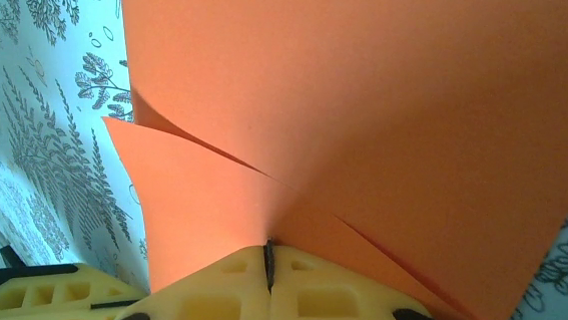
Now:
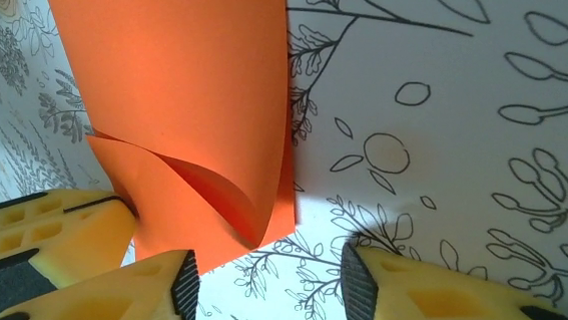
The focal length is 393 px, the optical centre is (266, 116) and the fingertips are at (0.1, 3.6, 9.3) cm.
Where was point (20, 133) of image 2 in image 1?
[34, 88]
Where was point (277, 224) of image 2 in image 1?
out of view
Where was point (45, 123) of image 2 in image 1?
[82, 92]
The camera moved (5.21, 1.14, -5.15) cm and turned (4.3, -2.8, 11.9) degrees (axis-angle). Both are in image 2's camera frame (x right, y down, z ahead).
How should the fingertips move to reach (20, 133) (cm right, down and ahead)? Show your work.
Same point in image 1: (34, 88)
Lens distortion: small
Corrected for the turn = (34, 88) rotated by (-4.3, 2.8, -11.9) degrees = (61, 163)
Shift in x = 61 - 20 = 41 px
Pixels from centre = 61 - 266 = -205 px
Depth = (focal length · move right - pixels from centre · move ahead) / shift = (393 · 5.21 - (-205) · (-5.15)) / 41 = (2047.53 - 1055.75) / 41 = 991.78 / 41 = 24.2 cm
Right of the camera ≈ -15.4 cm
Down from the camera ≈ 1.1 cm
From the fingertips = (right, down, depth) - fingertips = (-15.4, 1.1, 24.2) - (0.1, 3.6, 9.3) = (-15.5, -2.5, 14.9) cm
If I closed now, would that point be between the fingertips? no
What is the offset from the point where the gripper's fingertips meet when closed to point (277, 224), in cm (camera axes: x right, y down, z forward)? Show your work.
Same point in image 1: out of view, so can't triangulate
Depth by eye ≈ 10.1 cm
Right of the camera = (x - centre x) · depth / focal length = (277 - 266) · 10.1 / 393 = 0.3 cm
Down from the camera = (y - centre y) · depth / focal length = (224 - 116) · 10.1 / 393 = 2.8 cm
From the fingertips = (right, down, depth) - fingertips = (0.3, 2.8, 10.1) - (0.1, 3.6, 9.3) = (0.2, -0.8, 0.8) cm
If I closed now, would that point be between the fingertips? maybe
